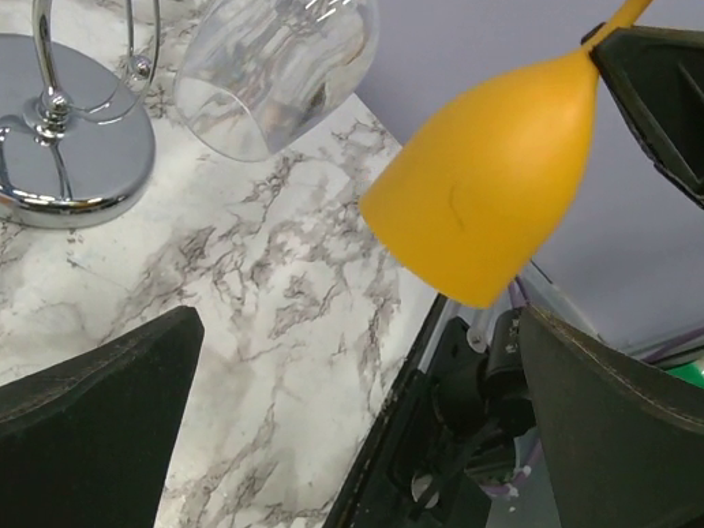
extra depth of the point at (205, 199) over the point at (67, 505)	355 mm
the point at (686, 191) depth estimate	244 mm
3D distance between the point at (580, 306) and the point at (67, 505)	764 mm
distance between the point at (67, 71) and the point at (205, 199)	132 mm
